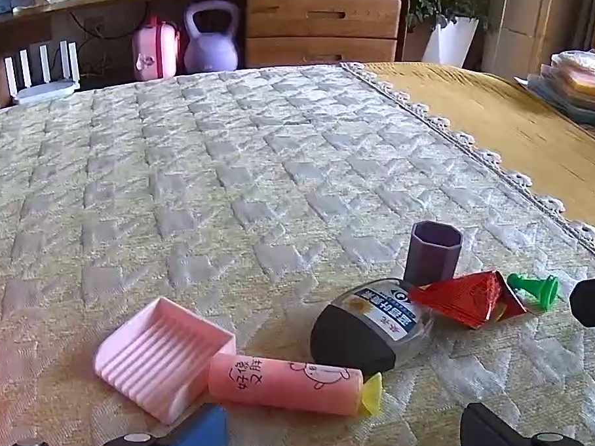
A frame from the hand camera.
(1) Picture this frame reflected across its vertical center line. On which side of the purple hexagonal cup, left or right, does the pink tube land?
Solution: right
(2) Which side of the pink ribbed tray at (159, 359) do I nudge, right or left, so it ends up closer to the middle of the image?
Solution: left
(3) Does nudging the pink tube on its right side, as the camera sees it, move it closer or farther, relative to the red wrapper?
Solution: farther
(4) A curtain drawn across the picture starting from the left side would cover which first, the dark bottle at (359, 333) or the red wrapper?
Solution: the dark bottle
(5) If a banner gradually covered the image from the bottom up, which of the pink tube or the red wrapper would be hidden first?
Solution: the pink tube
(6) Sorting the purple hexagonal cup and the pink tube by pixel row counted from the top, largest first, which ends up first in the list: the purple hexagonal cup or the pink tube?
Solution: the pink tube
